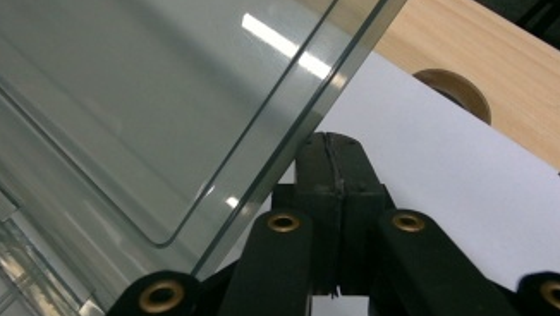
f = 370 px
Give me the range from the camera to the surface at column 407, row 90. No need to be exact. 168 millimetres
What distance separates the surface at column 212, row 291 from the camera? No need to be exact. 62 millimetres
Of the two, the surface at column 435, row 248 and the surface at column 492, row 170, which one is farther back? the surface at column 492, row 170
